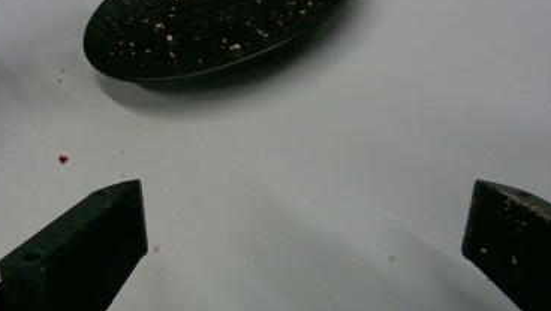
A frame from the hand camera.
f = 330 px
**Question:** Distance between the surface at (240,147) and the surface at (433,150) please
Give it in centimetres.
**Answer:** 9

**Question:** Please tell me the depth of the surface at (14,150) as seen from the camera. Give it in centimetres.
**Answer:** 21

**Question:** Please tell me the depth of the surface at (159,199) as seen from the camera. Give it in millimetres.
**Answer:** 159

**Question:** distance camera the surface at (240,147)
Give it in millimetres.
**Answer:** 168

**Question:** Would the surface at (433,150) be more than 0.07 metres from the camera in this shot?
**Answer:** yes

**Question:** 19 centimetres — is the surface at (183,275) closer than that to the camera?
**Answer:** yes

